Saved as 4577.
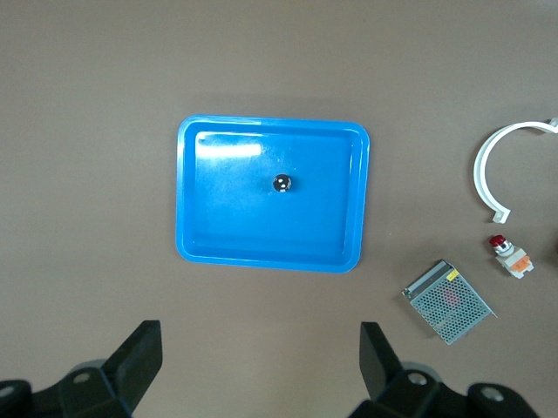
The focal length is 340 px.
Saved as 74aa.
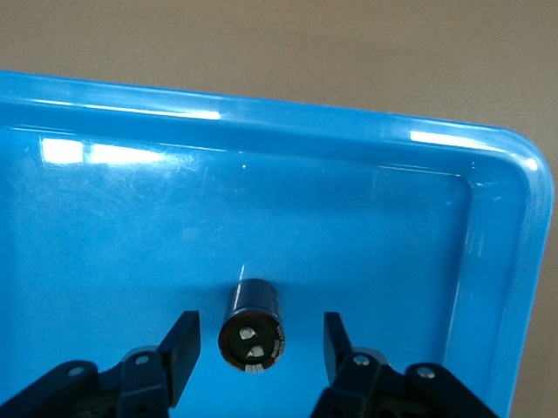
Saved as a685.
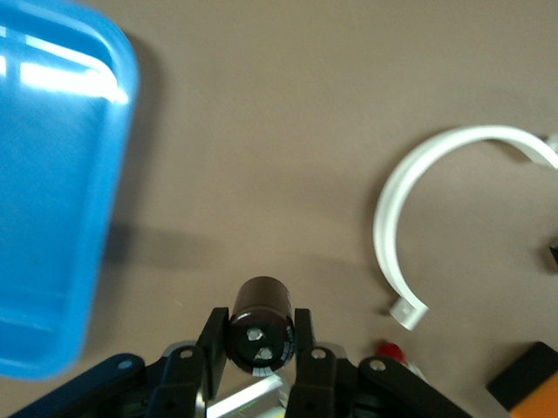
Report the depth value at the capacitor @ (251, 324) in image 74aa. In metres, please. 0.150 m.
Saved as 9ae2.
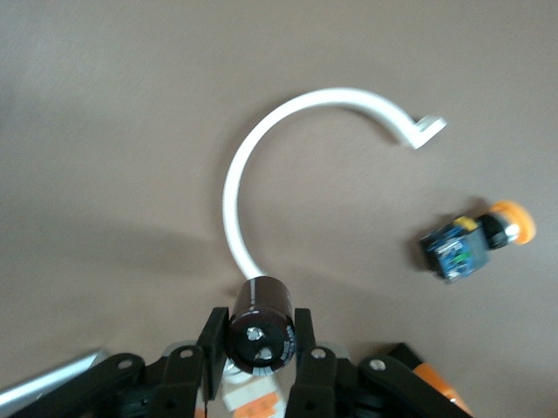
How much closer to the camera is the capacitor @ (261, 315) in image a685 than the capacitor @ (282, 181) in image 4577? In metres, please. 0.432 m.
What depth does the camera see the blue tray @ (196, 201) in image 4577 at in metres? 0.632 m.
